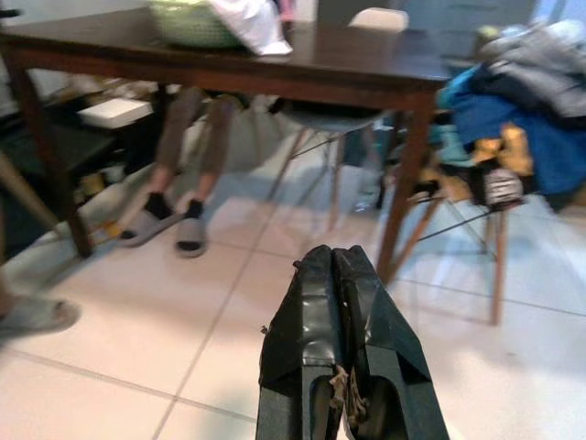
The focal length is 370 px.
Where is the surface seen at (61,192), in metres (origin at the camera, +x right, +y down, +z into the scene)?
(-0.704, -0.074, 1.114)

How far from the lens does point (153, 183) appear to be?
1.411 metres

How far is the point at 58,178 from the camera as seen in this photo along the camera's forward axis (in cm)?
108.9

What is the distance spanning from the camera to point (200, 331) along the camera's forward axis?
1059 millimetres

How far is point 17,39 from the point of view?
876mm

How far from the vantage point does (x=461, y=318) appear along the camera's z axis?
117.1cm

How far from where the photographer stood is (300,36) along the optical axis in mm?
1077

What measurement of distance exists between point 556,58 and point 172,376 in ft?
3.796

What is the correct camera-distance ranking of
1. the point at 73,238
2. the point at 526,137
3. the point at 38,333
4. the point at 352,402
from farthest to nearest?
the point at 73,238 → the point at 38,333 → the point at 526,137 → the point at 352,402

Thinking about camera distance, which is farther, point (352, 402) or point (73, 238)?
point (73, 238)

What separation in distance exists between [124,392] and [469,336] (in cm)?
95.8

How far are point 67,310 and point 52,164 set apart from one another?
0.416 metres

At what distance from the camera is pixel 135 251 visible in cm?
131.0

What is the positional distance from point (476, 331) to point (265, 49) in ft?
3.262

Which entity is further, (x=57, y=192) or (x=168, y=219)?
(x=168, y=219)

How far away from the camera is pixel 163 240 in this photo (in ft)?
4.504

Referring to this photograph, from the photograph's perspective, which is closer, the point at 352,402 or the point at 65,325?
the point at 352,402

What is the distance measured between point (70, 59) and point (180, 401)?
0.850 meters

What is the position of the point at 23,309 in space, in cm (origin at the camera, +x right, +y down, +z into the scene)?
(-73.5, 25.0, 100.0)

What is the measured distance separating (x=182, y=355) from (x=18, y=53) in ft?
2.785

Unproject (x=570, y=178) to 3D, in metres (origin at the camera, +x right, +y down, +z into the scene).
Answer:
(0.619, -0.086, 0.842)

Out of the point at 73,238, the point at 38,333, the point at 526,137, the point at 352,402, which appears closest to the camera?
the point at 352,402

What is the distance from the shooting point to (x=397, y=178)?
2.916 ft
